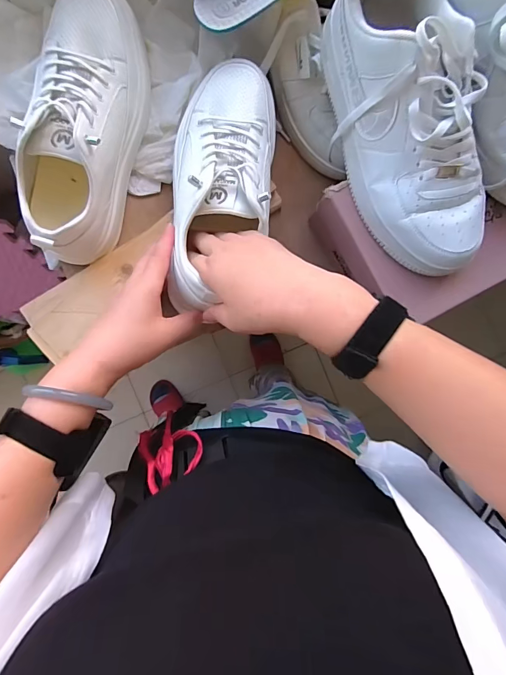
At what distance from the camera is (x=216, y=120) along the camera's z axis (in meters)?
0.374

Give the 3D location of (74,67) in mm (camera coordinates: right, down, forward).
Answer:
(-171, -259, 351)

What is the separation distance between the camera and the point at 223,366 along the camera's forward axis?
1.335 m

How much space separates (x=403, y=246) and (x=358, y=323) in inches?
5.76

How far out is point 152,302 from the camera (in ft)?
1.151

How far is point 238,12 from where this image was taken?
0.365 meters

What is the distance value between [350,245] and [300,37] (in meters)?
0.230

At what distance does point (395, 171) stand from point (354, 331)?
178mm

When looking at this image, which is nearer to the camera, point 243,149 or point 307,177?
point 243,149

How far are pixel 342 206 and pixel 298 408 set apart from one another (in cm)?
21.9

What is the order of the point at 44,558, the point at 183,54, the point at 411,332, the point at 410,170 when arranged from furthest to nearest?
the point at 183,54, the point at 410,170, the point at 44,558, the point at 411,332

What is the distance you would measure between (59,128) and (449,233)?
1.233 feet

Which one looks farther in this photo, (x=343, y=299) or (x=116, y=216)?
(x=116, y=216)

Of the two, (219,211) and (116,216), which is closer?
(219,211)

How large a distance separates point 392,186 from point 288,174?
0.176 m

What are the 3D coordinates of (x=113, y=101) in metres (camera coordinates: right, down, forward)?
(-0.139, -0.236, 0.369)

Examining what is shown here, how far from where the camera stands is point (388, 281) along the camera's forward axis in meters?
0.398

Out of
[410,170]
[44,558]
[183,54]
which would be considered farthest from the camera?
[183,54]

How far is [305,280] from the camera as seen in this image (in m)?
0.285

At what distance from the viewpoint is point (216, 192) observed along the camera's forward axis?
358mm

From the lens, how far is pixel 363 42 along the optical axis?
30.5 cm

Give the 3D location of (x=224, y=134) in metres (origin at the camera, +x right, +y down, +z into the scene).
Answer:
(-0.028, -0.202, 0.371)

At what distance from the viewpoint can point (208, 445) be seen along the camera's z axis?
14.15 inches
